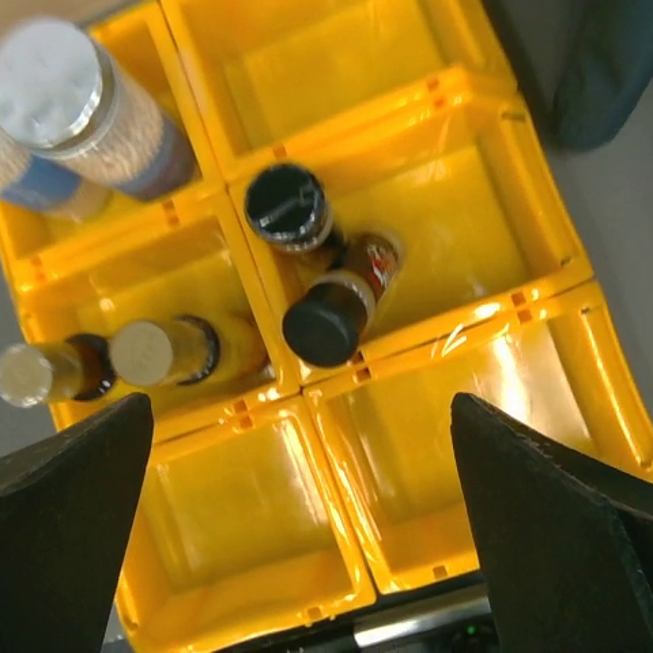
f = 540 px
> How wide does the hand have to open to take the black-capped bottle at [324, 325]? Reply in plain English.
Probably around 3.5 cm.
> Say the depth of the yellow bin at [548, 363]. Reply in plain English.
Looks like 34.2 cm.
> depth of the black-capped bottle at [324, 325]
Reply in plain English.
26.2 cm or so.
